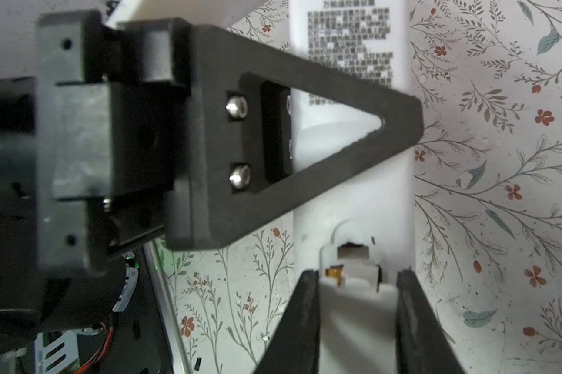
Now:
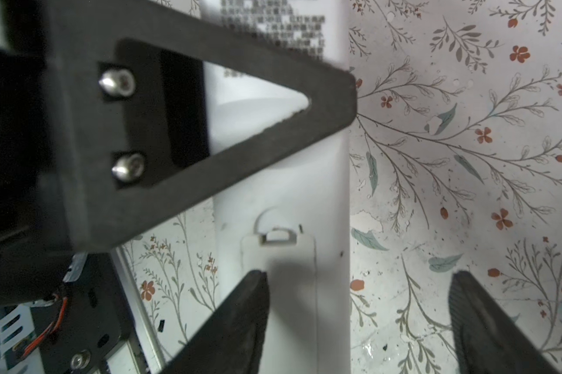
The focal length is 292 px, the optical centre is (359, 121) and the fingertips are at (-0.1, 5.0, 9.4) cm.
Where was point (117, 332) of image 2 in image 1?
[156, 366]
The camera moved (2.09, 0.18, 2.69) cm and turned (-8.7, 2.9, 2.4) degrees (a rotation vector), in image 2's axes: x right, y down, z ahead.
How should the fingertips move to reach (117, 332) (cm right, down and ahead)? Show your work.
In image 1: (156, 366)
Lens distortion: small
Without the rotation = (156, 366) rotated by (8.7, -2.9, -2.4) degrees = (166, 313)
Parallax in x = 166 - 117 = 49 px
Pixels from centre = 166 - 359 = -193 px
Depth = (focal length × move right - pixels from centre × move ahead) / parallax = (292 × 2.09 - (-193) × 2.69) / 49 = (610.28 - (-519.17)) / 49 = 1129.45 / 49 = 23.1 cm
Right of the camera ≈ -19.2 cm
Down from the camera ≈ 15.7 cm
Offset = (right, down, depth) - fingertips = (-19.2, 15.7, 23.1) - (-0.1, 5.0, 9.4) = (-19.1, 10.7, 13.7) cm
Would the fingertips close on that exact spot? no
